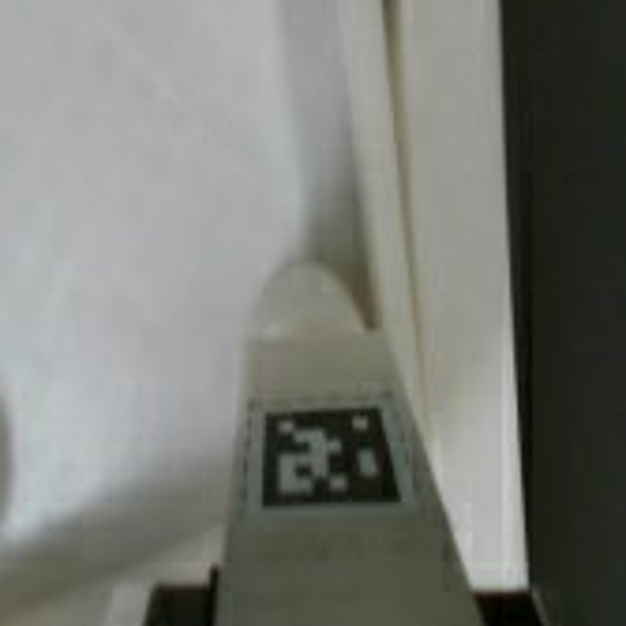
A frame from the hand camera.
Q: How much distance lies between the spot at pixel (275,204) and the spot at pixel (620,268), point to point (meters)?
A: about 0.094 m
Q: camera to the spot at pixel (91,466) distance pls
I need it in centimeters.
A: about 15.9 cm
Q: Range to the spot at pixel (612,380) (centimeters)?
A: about 16.8 cm
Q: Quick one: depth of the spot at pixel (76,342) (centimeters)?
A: about 15.4 cm
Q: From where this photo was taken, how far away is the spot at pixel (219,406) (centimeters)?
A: about 15.8 cm
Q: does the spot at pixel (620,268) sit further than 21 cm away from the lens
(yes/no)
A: no
